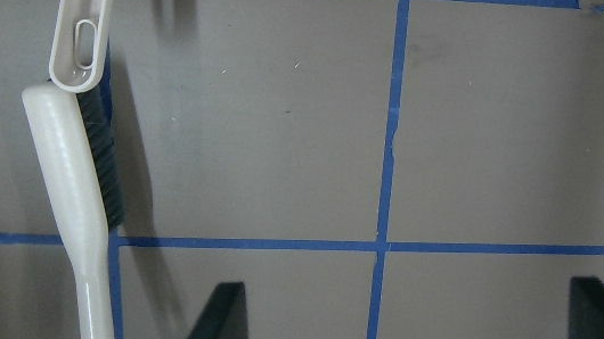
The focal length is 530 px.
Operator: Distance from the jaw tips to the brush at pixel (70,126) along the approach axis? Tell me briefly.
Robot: Around 23.2 cm forward.
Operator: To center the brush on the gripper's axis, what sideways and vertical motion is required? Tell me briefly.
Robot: Go 23.2 cm to the left and 1.8 cm up.
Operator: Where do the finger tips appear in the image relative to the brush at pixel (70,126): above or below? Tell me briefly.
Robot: The finger tips appear below the brush at pixel (70,126) in the image.
